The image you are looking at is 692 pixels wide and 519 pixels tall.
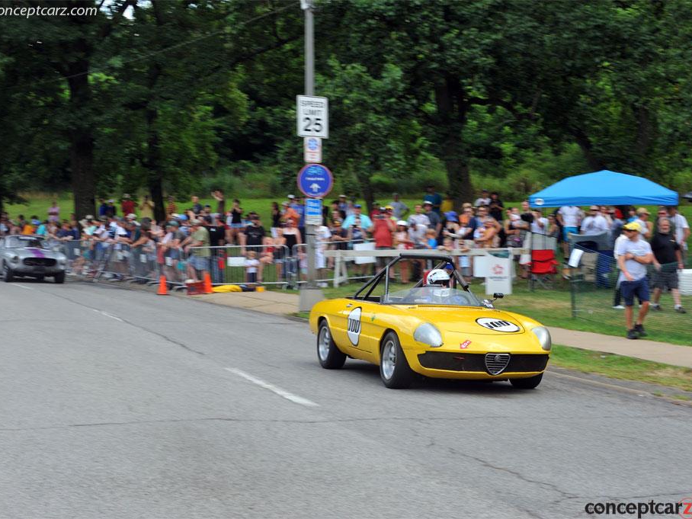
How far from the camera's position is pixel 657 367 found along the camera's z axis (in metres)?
12.5

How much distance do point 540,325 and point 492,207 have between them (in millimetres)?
14202

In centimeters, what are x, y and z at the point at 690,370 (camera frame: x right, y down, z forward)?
(430, 139, 1216)

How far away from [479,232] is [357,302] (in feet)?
36.6

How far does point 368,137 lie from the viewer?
91.2 feet

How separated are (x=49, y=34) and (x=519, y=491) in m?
32.4

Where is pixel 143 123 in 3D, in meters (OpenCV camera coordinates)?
(-8.06, -5.44, 39.10)

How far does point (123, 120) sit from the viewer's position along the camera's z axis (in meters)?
37.2

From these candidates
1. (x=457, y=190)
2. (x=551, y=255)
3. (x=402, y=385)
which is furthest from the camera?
(x=457, y=190)

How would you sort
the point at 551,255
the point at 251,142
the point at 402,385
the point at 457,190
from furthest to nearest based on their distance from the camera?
the point at 251,142 → the point at 457,190 → the point at 551,255 → the point at 402,385

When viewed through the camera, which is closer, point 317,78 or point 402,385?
point 402,385

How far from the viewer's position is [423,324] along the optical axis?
1056cm

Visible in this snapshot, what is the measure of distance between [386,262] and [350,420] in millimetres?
15165

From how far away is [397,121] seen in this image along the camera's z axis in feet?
96.7

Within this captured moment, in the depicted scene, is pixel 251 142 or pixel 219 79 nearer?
pixel 219 79

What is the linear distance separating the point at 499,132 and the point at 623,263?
16.7 metres

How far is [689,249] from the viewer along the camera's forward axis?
31425 millimetres

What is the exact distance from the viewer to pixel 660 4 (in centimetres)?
3051

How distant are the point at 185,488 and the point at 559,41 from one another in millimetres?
23870

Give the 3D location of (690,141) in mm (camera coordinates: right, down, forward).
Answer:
(9382, -3214, 26466)

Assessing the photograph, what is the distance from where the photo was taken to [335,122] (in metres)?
28.3

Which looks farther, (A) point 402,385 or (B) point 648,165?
(B) point 648,165

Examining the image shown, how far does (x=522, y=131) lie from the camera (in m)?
30.6
